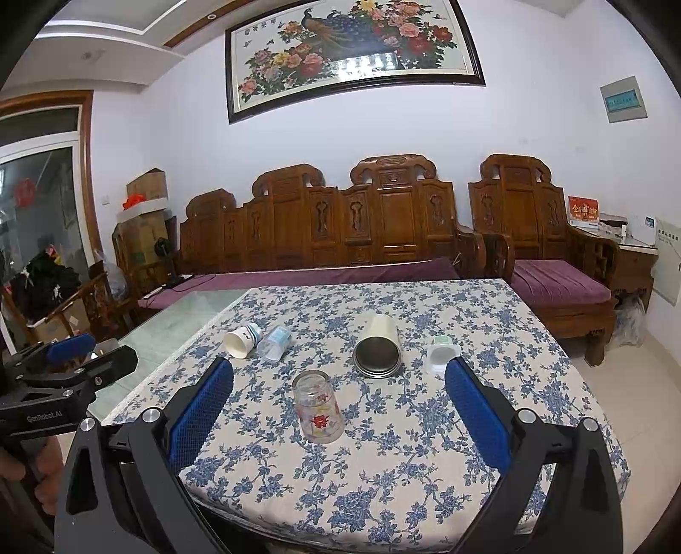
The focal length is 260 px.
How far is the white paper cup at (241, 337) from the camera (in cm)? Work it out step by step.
Actual span: about 6.2 cm
Edges: (233, 330), (253, 348)
Span in pixels = sqrt((253 - 233)^2 + (348 - 330)^2) = 27 px
Depth = focal length * actual span / span in pixels = 260 * 6.2 / 27 = 59.7 cm
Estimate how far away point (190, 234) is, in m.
1.917
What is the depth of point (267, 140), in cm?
158.3
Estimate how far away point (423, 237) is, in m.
1.465
